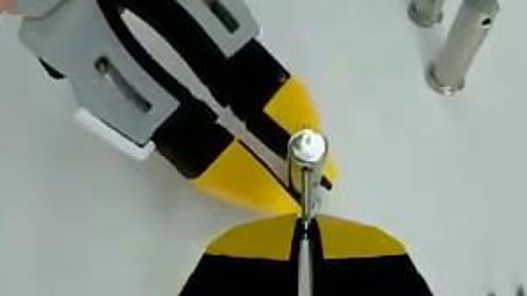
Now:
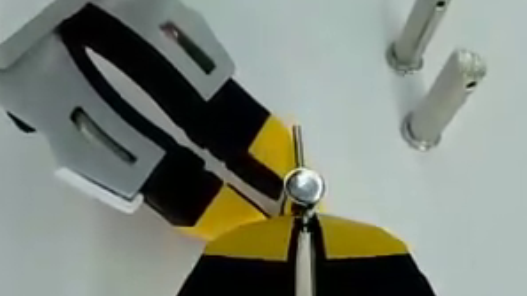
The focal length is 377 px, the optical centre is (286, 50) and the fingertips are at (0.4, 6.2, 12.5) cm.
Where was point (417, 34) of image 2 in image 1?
out of view
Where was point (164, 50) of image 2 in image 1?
[191, 9]
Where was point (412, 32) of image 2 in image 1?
out of view
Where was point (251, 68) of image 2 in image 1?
[276, 29]
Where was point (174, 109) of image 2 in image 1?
[197, 64]
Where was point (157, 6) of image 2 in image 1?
out of view
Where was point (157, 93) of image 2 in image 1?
[181, 48]
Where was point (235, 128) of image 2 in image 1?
[252, 86]
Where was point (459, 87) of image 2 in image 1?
[476, 26]
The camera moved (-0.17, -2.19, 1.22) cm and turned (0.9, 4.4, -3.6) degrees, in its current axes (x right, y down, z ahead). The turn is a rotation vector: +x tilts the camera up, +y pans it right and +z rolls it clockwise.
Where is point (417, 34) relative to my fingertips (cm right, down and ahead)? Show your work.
Match in image 1: out of view, so can't triangulate
Depth by eye: about 22.2 cm
Right of the camera: about 8.1 cm
Down from the camera: about -1.0 cm
Offset = (right, down, depth) - fingertips = (8.1, -1.0, 22.2) - (0.4, 6.2, 12.5) = (7.7, -7.2, 9.7) cm
Would closing now pinch that exact spot? no
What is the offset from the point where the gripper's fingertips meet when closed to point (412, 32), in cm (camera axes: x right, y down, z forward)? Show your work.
Match in image 1: out of view, so can't triangulate
Depth by eye: about 22.5 cm
Right of the camera: about 7.8 cm
Down from the camera: about -1.1 cm
Offset = (right, down, depth) - fingertips = (7.8, -1.1, 22.5) - (0.4, 6.2, 12.5) = (7.4, -7.3, 10.0) cm
Would closing now pinch that exact spot? no
